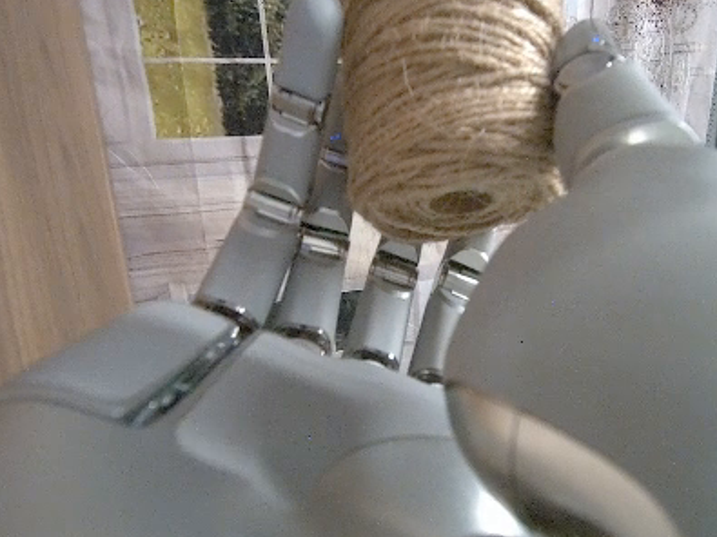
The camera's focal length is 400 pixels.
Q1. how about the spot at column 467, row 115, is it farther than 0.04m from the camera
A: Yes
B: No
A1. A

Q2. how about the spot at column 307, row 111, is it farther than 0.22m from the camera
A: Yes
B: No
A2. B

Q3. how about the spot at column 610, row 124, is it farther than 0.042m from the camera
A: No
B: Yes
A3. B

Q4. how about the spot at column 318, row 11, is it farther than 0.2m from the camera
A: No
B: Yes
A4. A

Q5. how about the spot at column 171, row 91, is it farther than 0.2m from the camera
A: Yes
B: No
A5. A

